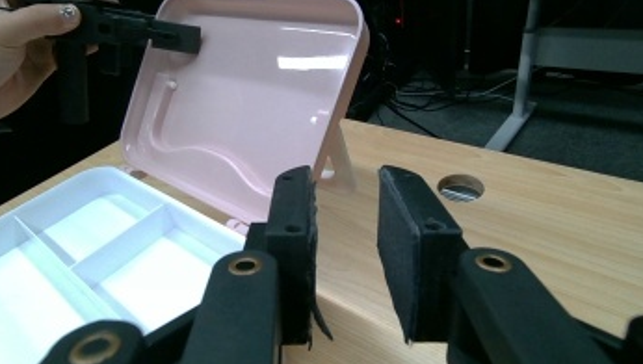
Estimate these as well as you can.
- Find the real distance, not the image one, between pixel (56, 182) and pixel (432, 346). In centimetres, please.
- I'd say 57.7 centimetres.
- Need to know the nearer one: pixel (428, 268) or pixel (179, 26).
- Pixel (428, 268) is nearer.
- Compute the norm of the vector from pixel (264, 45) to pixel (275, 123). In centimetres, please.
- Roughly 6.9 centimetres.
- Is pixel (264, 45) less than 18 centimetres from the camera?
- no
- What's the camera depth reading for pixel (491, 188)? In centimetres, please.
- About 44.8 centimetres.
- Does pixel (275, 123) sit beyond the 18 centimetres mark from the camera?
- yes
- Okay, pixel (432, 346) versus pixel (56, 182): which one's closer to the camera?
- pixel (432, 346)
